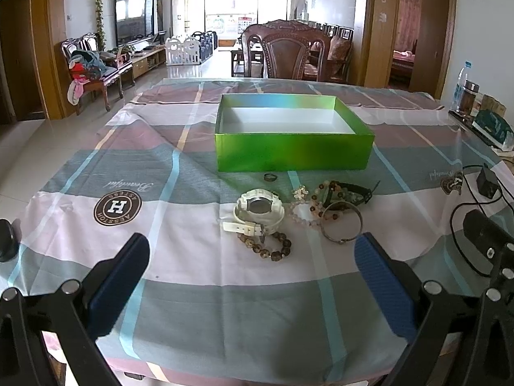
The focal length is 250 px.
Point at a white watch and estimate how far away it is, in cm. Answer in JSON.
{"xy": [258, 214], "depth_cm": 33.2}
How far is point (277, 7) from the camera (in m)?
5.078
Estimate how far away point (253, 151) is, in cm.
40.3
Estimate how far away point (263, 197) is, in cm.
33.0
